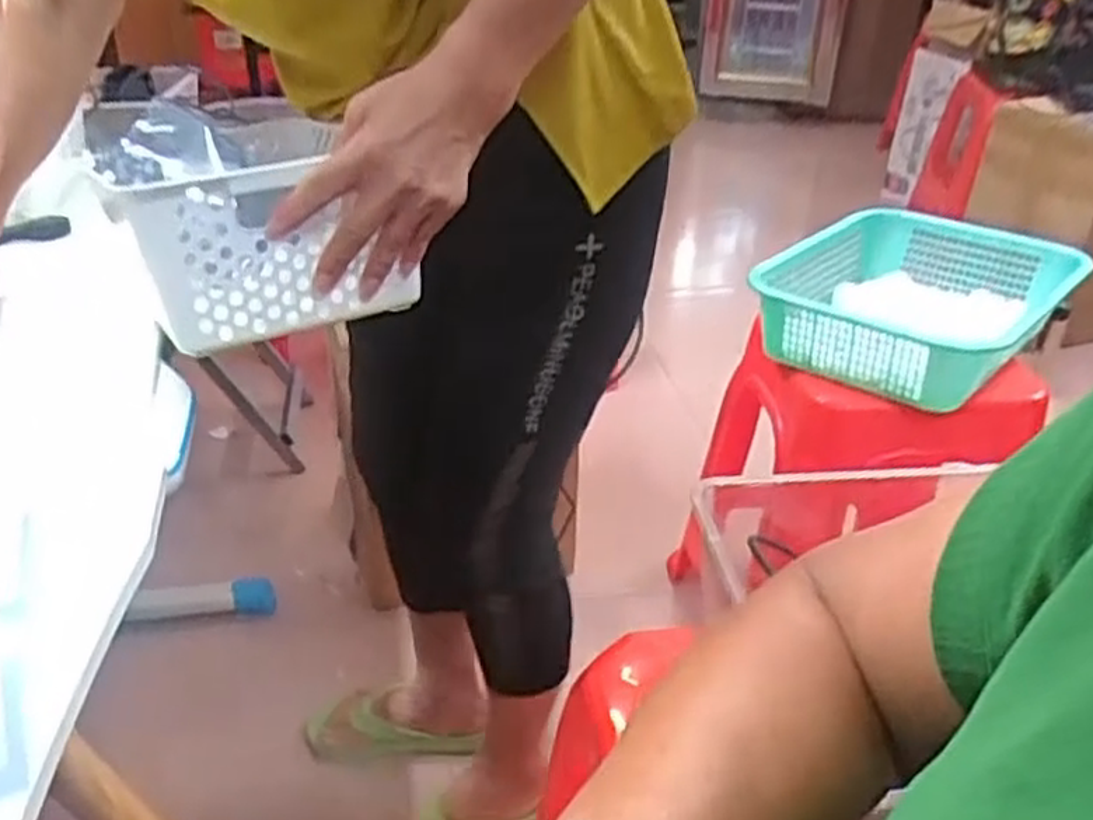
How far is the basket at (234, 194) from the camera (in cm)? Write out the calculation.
Edges: (86, 118), (418, 298)
True size ~ 28.4 cm
Size in pixels = sqrt((418 - 86)**2 + (298 - 118)**2) = 378 px
Focal length ~ 990 px
Depth = focal length * true size / size in pixels = 990 * 28.4 / 378 = 74.4 cm
